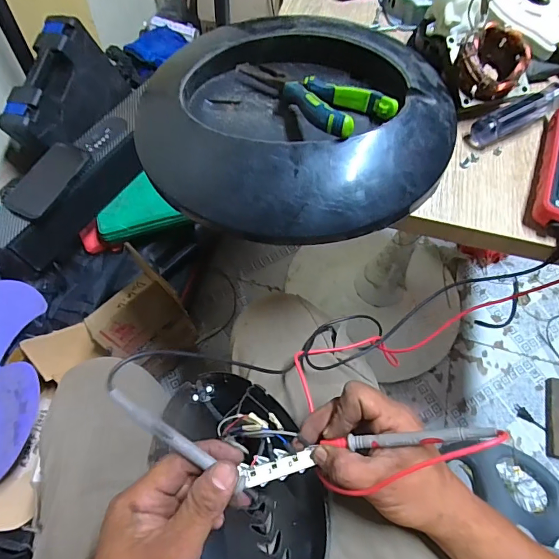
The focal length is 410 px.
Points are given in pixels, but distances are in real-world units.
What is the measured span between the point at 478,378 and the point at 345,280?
427 millimetres

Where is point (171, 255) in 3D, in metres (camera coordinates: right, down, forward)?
(-0.259, -0.059, 0.982)

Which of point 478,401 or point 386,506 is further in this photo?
point 478,401

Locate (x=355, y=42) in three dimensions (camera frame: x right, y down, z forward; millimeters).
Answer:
(73, -229, 394)

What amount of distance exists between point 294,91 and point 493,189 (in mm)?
208

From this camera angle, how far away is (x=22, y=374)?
24.74 inches

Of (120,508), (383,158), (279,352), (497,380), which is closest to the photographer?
(120,508)

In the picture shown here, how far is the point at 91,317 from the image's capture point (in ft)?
2.727

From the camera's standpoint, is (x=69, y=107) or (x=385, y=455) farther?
(x=69, y=107)

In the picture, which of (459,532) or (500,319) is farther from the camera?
(500,319)

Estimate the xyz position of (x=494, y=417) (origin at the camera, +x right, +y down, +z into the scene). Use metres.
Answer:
(0.536, 0.343, 1.019)

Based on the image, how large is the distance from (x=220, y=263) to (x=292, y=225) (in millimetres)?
826

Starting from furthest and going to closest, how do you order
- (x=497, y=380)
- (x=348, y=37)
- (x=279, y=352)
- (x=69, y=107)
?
(x=497, y=380)
(x=69, y=107)
(x=279, y=352)
(x=348, y=37)

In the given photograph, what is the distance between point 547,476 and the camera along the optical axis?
94.8 cm

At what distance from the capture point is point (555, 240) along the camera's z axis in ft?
1.178

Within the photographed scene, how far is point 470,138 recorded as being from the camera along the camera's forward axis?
0.410 metres

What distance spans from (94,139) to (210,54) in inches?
20.07

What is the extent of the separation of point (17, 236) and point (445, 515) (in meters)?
0.764

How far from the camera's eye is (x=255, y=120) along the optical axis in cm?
40.4

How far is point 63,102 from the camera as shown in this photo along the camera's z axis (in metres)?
0.942

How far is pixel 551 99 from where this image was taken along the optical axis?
1.315ft

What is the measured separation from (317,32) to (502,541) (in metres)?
0.471

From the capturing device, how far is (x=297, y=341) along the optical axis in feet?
1.571
